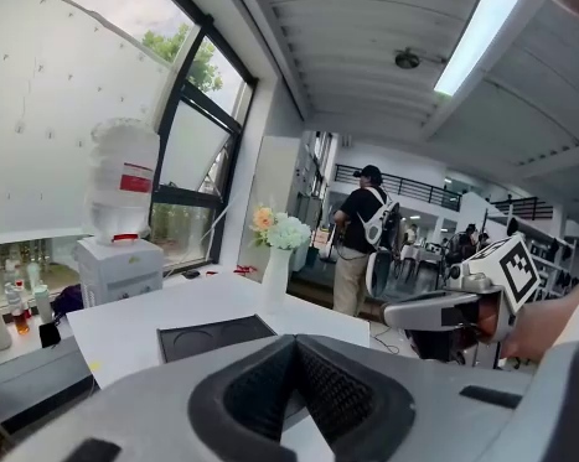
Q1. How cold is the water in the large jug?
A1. The photo can't show that.

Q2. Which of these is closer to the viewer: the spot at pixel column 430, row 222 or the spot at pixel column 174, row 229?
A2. the spot at pixel column 174, row 229

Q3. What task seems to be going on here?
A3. Someone seems to be using or testing hand-held grippers near a white table, but the exact task isn't clear.

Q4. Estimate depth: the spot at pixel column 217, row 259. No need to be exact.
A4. 2.1 metres

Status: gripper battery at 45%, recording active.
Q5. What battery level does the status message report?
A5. 45%

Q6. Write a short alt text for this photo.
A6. Gripper facing a white table indoors

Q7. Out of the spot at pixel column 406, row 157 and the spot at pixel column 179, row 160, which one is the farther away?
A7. the spot at pixel column 406, row 157

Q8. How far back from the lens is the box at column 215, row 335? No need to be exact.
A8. 0.4 metres

